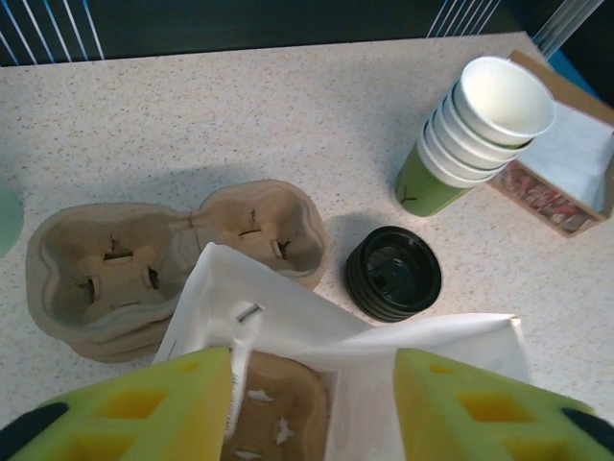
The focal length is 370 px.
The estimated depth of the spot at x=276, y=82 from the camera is 511 mm.
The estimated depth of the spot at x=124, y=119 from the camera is 435 mm.
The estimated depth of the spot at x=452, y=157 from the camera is 342 mm.
